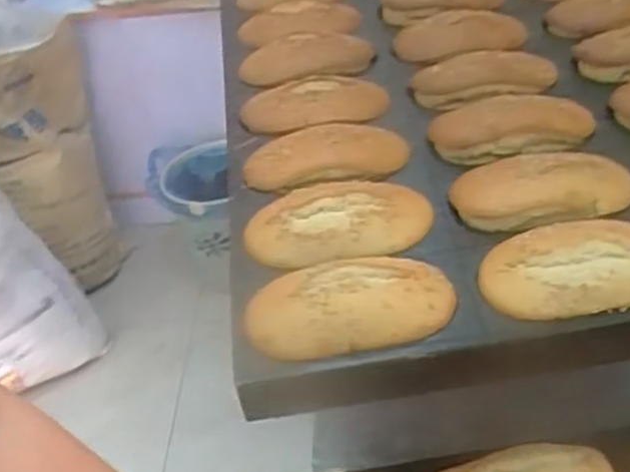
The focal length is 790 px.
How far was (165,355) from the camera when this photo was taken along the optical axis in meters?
2.176

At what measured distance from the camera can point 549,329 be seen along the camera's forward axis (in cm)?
40.7

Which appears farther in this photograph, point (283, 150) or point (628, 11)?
point (628, 11)

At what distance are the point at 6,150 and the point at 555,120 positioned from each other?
159.4cm

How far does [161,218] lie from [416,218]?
1804 mm

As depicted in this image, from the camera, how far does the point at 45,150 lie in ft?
6.324

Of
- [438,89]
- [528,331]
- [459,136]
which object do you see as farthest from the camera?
[438,89]

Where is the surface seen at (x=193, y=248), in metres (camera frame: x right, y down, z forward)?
(-0.306, 0.031, 2.008)

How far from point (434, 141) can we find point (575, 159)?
10.2cm

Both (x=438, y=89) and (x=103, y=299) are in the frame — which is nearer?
(x=438, y=89)

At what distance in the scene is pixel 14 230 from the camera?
172.2 centimetres

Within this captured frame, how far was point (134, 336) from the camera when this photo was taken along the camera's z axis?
2210 mm

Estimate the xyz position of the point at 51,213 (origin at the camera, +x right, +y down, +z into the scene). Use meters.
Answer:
(-0.640, -0.053, 1.949)

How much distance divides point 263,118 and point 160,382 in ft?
5.592

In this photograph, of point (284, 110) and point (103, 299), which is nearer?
point (284, 110)

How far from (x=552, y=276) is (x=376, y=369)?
0.345 feet

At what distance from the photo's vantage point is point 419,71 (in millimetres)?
619

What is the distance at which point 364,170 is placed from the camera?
20.86 inches

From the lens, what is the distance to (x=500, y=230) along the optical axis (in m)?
0.466

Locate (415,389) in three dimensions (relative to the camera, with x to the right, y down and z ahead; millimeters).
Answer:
(54, 82, 419)

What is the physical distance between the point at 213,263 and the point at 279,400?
1.589 meters

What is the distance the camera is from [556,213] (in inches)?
18.19

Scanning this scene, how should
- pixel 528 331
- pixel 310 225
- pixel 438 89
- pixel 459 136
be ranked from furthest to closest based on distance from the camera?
pixel 438 89
pixel 459 136
pixel 310 225
pixel 528 331
